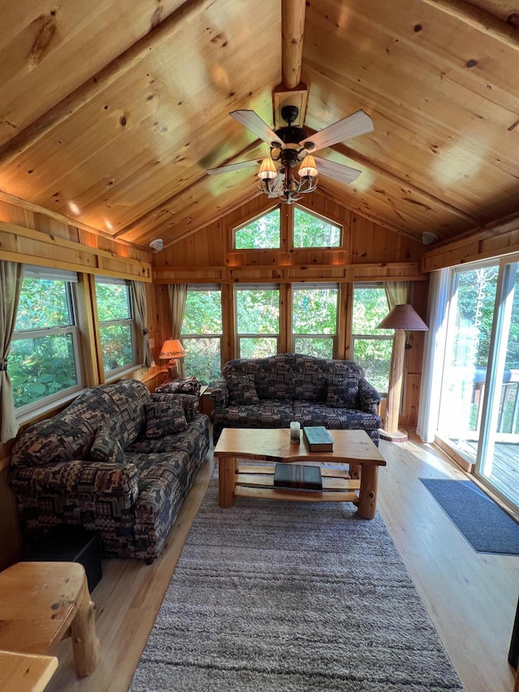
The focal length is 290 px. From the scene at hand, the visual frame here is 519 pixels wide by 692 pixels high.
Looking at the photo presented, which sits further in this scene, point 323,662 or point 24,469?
point 24,469

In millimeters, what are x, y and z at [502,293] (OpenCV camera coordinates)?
(2225, -483, 2639)

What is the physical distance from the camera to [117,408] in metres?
2.74

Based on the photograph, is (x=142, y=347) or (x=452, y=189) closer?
(x=452, y=189)

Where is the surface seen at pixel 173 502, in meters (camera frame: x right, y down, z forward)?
(-0.66, 1.22, 2.24)

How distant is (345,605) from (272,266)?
3.70 metres

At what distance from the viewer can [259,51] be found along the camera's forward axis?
1932 millimetres

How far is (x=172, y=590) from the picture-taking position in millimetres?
1778

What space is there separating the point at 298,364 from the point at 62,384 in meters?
2.78

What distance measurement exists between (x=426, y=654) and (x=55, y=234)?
12.5 feet

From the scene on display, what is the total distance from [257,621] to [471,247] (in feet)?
11.8

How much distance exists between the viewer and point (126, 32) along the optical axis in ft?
4.71

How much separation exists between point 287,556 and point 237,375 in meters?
2.30

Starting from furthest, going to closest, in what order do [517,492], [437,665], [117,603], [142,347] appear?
1. [142,347]
2. [517,492]
3. [117,603]
4. [437,665]

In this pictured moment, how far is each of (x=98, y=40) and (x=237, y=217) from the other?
9.53 ft

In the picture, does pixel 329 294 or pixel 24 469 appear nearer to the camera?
pixel 24 469

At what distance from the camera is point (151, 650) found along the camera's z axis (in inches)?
58.0

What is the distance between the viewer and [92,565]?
5.84ft

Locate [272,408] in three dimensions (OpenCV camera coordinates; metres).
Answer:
(0.16, 0.79, 3.63)

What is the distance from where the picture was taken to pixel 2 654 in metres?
0.90

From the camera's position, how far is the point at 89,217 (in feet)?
9.11

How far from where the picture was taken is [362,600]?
1722 mm

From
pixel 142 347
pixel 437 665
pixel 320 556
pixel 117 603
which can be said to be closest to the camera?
pixel 437 665
